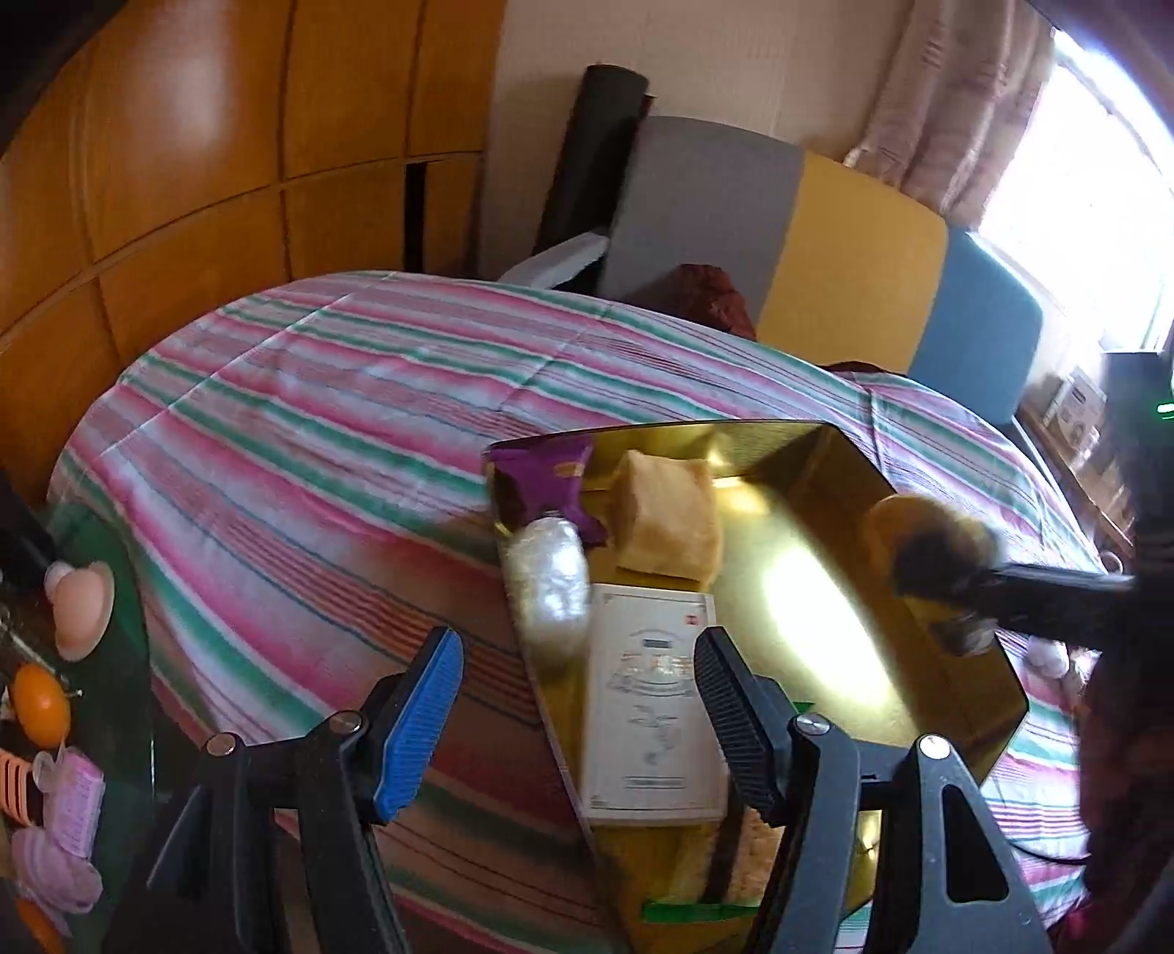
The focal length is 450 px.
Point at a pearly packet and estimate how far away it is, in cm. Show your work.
Pixel: (550, 587)
Opposite edges: (511, 602), (588, 581)
Size in the image = √((588 - 511)² + (602 - 581)²) = 80 px
Actual size ≈ 3.8 cm
Depth = focal length × actual size / size in the image = 450 × 3.8 / 80 = 21.4 cm
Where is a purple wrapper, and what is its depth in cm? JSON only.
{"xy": [539, 477], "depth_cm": 23.9}
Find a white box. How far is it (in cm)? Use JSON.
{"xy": [649, 715], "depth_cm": 15.1}
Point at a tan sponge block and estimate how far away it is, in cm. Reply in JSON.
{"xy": [668, 514], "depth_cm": 24.3}
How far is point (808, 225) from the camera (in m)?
0.739
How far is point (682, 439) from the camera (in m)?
0.290
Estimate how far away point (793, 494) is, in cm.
33.2
